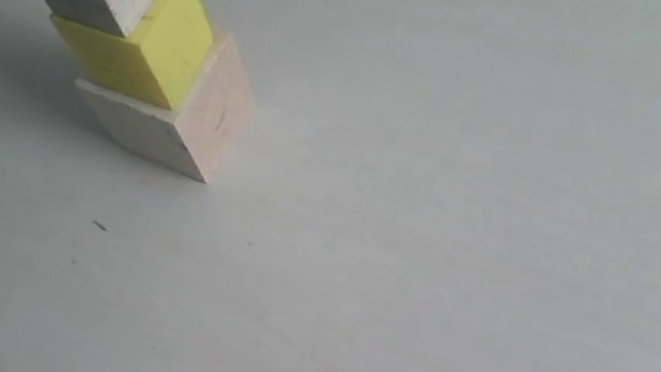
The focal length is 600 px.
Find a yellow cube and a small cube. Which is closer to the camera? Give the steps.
Yellow cube: pixel (150, 66), depth: about 34.6 cm
Small cube: pixel (188, 139), depth: about 40.5 cm
Depths: 34.6 < 40.5
Closer: yellow cube
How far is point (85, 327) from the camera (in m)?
0.42
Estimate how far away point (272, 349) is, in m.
0.41
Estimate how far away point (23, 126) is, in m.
0.49
